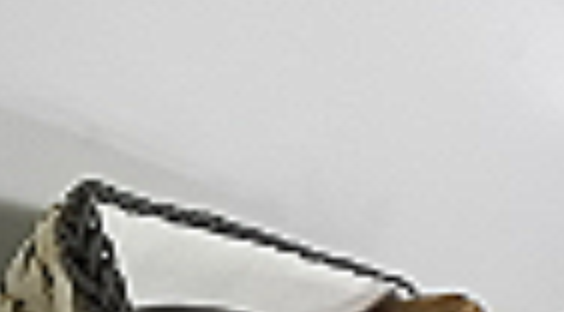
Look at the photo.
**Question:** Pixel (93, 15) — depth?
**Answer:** 33.8 cm.

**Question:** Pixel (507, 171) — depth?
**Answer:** 79.4 cm.

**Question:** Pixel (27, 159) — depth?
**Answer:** 36.8 cm.

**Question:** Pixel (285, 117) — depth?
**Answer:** 49.3 cm.

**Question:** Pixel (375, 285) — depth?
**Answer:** 46.7 cm.

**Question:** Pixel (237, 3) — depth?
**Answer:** 39.5 cm.

